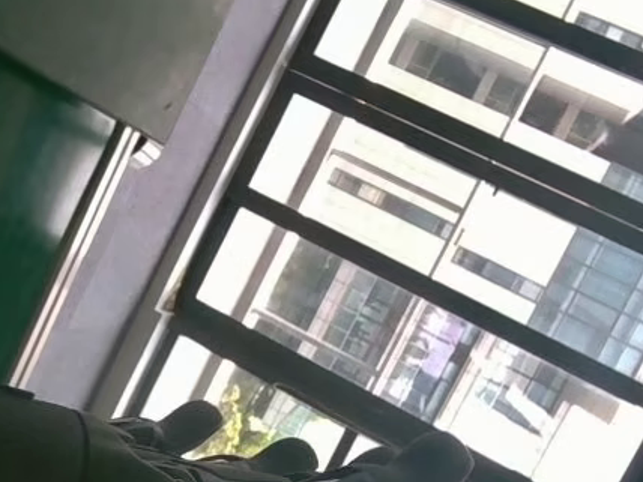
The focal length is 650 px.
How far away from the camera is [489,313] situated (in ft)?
7.758

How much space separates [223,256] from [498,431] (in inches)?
48.26

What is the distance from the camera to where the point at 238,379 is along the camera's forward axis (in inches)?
98.21

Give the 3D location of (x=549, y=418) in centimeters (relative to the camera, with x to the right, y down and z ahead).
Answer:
(80.3, 62.8, 227.7)

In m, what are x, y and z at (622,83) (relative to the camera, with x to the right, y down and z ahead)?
(1.083, -0.564, 2.418)

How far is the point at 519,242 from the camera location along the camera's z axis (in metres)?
2.395

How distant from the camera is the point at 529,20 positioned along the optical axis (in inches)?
99.03

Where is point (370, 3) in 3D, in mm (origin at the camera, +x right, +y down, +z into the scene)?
(190, -935, 2644)

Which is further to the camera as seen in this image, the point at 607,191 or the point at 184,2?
the point at 607,191

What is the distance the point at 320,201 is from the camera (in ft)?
8.331

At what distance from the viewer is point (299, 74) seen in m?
2.587

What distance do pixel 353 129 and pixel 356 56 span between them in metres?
0.304

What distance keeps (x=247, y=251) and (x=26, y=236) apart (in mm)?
1938

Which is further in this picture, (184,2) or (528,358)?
(528,358)

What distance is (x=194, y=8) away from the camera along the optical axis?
61.7 centimetres

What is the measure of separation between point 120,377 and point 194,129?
0.925 meters

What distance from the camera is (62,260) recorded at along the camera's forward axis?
0.683m

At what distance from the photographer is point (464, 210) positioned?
96.48 inches

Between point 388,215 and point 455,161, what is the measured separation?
0.320 m

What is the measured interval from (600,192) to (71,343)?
1.874m

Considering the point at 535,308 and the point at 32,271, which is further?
the point at 535,308
